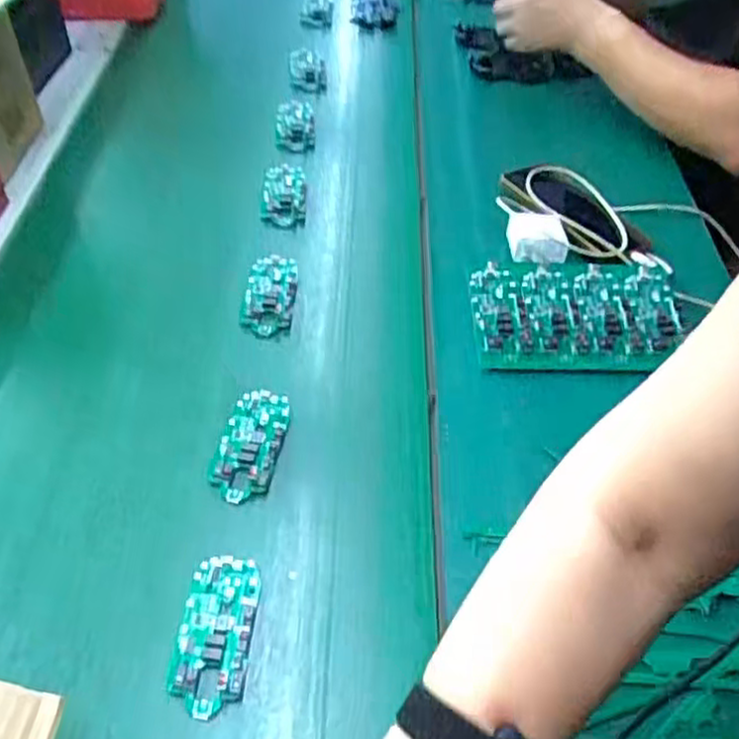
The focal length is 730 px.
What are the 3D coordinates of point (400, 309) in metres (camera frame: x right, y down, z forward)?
(0.030, -0.058, 0.705)

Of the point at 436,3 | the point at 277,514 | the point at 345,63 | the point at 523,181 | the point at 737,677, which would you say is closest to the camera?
the point at 737,677

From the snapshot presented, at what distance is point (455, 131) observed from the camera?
0.955 m

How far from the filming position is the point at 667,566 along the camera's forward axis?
0.312m

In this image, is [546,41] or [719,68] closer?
[719,68]

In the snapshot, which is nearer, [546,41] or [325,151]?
[325,151]

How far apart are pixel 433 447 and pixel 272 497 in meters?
0.129

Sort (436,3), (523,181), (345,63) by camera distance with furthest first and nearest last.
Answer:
(436,3) → (345,63) → (523,181)

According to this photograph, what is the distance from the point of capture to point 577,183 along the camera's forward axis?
2.552 ft

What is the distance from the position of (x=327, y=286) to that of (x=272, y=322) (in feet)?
0.251

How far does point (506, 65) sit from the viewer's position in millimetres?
959

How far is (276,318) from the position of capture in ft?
2.077

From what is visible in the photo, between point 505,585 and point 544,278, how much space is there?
39.5 centimetres

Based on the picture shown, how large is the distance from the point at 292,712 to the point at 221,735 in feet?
0.139

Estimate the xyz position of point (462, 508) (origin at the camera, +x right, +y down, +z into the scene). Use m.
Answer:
(0.067, 0.100, 0.527)

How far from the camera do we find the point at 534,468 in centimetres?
55.5

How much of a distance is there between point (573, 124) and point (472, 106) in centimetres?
12.6

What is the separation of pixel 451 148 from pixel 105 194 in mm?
462

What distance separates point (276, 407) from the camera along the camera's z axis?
575 millimetres

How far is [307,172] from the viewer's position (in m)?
0.774

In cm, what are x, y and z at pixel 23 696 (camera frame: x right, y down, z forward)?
(-17.5, 16.5, 37.0)

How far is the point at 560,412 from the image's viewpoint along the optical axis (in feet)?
1.934

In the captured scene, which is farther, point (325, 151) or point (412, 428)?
point (325, 151)
